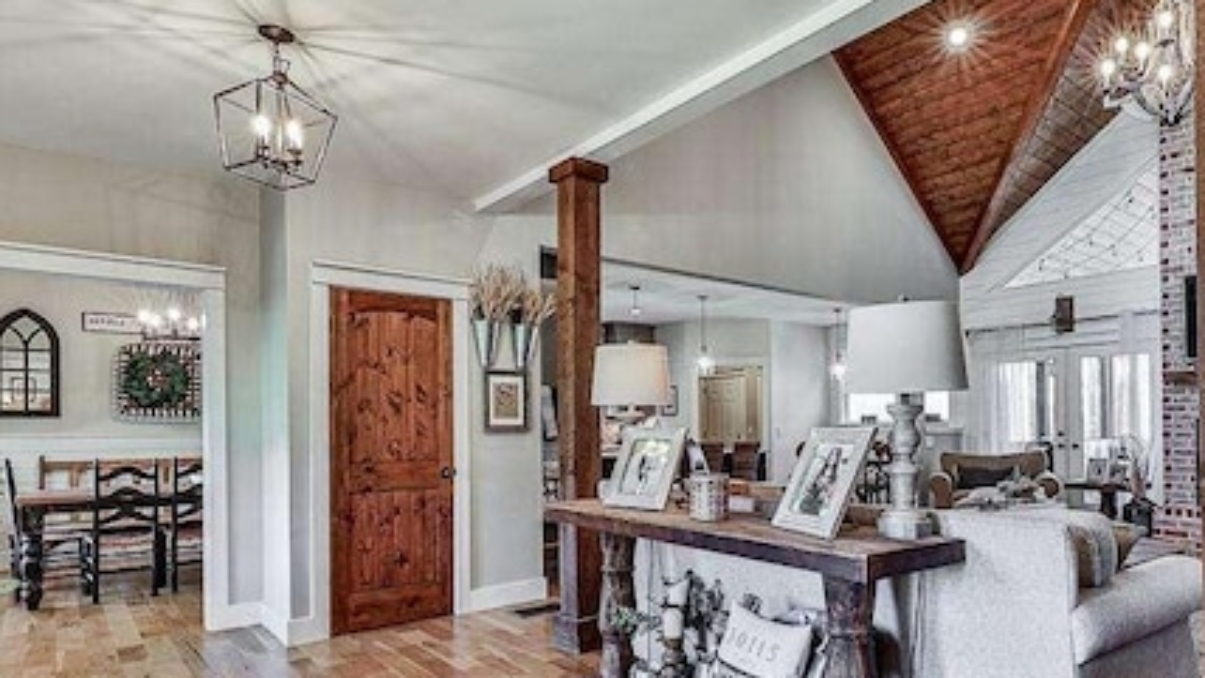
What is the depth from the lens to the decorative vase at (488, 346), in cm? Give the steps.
Opposite edges: (486, 316), (488, 370)
Real span parallel to the image plane ~ 34.3 cm
Apparent span = sqrt((488 - 486)**2 + (370 - 316)**2) = 54 px
Focal length ~ 860 px
Distance from the camera = focal length * real span / apparent span = 860 * 34.3 / 54 = 546.3 cm
